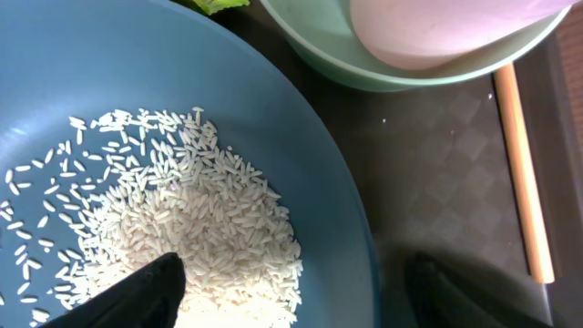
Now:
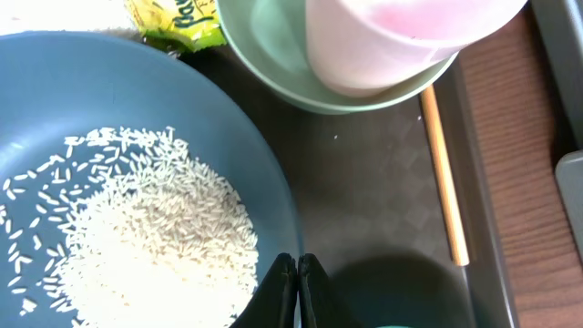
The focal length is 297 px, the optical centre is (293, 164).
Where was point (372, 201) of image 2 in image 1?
[429, 201]
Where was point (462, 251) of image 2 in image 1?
[545, 266]
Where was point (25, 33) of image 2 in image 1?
out of view
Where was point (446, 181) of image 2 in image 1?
[524, 176]
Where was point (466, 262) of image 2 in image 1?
[551, 280]
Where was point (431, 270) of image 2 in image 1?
[502, 286]
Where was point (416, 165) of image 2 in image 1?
[486, 156]
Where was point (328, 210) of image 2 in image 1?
[375, 212]
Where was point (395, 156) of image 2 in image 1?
[459, 144]
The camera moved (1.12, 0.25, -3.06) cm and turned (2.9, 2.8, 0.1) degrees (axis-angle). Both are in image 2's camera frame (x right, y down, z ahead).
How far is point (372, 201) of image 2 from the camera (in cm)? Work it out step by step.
In image 1: (429, 201)
Lens distortion: small
With the camera's turn undone = (429, 201) rotated by (-2.9, -2.8, -0.1) degrees = (413, 215)
Parallax in x = 413 - 372 = 41 px
Pixels from centre = 413 - 293 = 120 px
Depth = (focal length · move right - pixels from centre · move ahead) / parallax = (297 · 1.12 - 120 · (-3.06)) / 41 = (332.64 - (-367.2)) / 41 = 699.84 / 41 = 17.1 cm
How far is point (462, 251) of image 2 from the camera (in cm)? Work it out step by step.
In image 1: (545, 266)
Lens distortion: small
With the camera's turn undone = (545, 266) rotated by (-2.9, -2.8, -0.1) degrees = (525, 278)
Parallax in x = 525 - 462 = 63 px
Pixels from centre = 525 - 293 = 232 px
Depth = (focal length · move right - pixels from centre · move ahead) / parallax = (297 · 1.12 - 232 · (-3.06)) / 63 = (332.64 - (-709.92)) / 63 = 1042.56 / 63 = 16.5 cm
